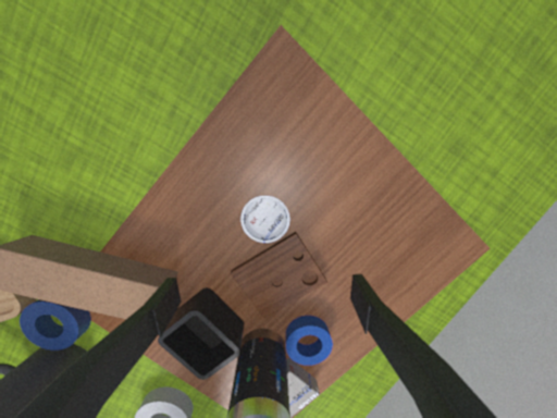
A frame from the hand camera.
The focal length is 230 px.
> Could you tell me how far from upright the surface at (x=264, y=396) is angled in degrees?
0
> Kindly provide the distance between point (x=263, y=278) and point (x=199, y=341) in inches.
4.6
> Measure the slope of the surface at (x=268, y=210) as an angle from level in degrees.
0
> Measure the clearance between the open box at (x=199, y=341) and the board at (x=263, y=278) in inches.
1.1
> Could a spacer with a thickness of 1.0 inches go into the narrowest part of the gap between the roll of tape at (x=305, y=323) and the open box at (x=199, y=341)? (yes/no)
Yes.
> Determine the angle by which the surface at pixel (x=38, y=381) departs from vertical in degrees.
1
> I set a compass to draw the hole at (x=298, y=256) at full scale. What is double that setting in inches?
0.5
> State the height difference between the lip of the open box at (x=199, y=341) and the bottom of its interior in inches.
1.5
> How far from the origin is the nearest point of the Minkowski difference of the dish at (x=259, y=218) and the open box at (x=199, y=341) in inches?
3.4
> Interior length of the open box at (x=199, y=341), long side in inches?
2.5
